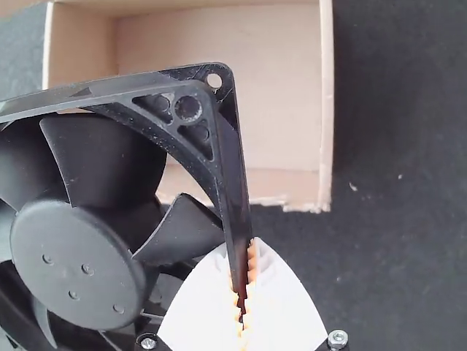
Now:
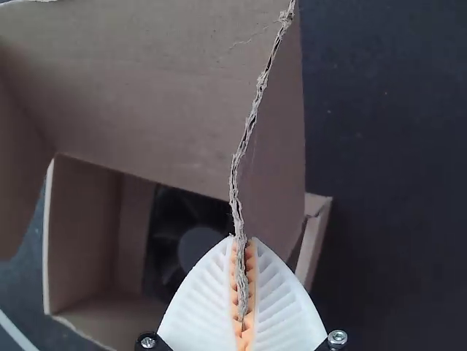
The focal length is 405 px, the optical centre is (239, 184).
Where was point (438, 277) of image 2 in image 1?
[454, 67]
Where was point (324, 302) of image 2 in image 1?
[352, 108]
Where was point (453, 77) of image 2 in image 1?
out of view
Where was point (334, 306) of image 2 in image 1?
[363, 111]
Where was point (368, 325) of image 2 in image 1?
[404, 127]
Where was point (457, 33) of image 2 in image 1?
out of view
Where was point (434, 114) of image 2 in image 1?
out of view
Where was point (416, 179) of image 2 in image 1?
out of view
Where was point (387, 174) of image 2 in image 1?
out of view
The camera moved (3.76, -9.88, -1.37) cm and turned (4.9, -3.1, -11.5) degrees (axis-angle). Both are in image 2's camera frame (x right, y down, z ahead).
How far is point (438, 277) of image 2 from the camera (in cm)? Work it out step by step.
In image 1: (454, 67)
Lens distortion: too large to triangulate
Depth by eye ~ 25.4 cm
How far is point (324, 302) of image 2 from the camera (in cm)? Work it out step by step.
In image 1: (352, 108)
Lens distortion: too large to triangulate
Depth by eye ~ 28.1 cm
